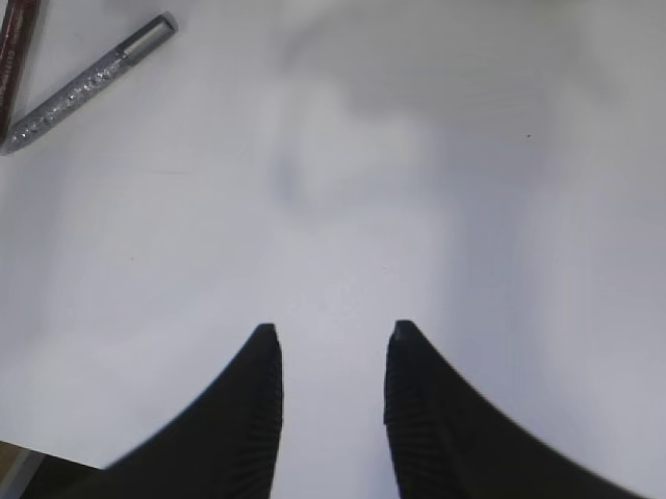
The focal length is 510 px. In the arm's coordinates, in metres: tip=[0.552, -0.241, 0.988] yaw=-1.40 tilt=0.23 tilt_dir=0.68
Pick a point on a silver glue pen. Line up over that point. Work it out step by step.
Silver glue pen: at (88, 84)
Where the gripper would land: (360, 202)
Offset right in the image: about -0.161 m
Offset up in the image: about 0.067 m
Image right, in the arm's axes = (cos(yaw), sin(yaw)) = (cos(-1.40), sin(-1.40)) = (0.170, -0.985)
Image up, in the arm's axes = (-sin(yaw), cos(yaw)) = (0.985, 0.170)
Move = offset right * image right + offset up * image up = -0.161 * (0.170, -0.985) + 0.067 * (0.985, 0.170) = (0.039, 0.170) m
New position = tip + move = (0.552, -0.241) + (0.039, 0.170) = (0.591, -0.071) m
Length of the move = sqrt(0.039^2 + 0.170^2) = 0.174 m
Lined up already (within 0.02 m)? 0.174 >= 0.02, so no
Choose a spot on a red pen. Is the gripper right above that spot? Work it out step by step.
Red pen: at (11, 47)
Where the gripper would land: (360, 202)
Offset right in the image: about -0.209 m
Offset up in the image: about 0.090 m
Image right, in the arm's axes = (cos(yaw), sin(yaw)) = (cos(-1.40), sin(-1.40)) = (0.170, -0.985)
Image up, in the arm's axes = (-sin(yaw), cos(yaw)) = (0.985, 0.170)
Move = offset right * image right + offset up * image up = -0.209 * (0.170, -0.985) + 0.090 * (0.985, 0.170) = (0.053, 0.221) m
New position = tip + move = (0.552, -0.241) + (0.053, 0.221) = (0.605, -0.020) m
Length of the move = sqrt(0.053^2 + 0.221^2) = 0.227 m
Lined up (within 0.02 m)? 0.227 >= 0.02, so no
